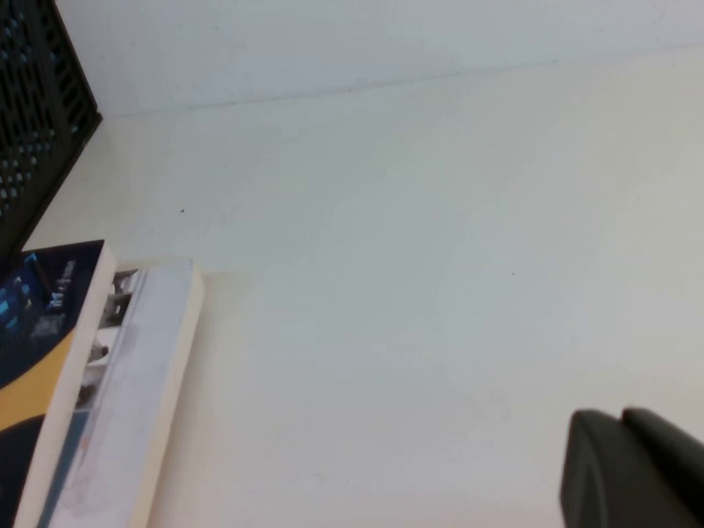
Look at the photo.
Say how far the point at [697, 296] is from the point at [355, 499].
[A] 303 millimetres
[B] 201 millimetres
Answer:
[B]
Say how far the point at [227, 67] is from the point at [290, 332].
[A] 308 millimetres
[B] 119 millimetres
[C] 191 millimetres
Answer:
[A]
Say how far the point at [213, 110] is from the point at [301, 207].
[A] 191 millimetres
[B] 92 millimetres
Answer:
[A]
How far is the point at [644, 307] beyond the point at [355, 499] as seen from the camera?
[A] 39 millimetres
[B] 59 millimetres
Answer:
[B]
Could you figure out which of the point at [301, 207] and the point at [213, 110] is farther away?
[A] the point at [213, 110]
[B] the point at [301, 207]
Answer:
[A]
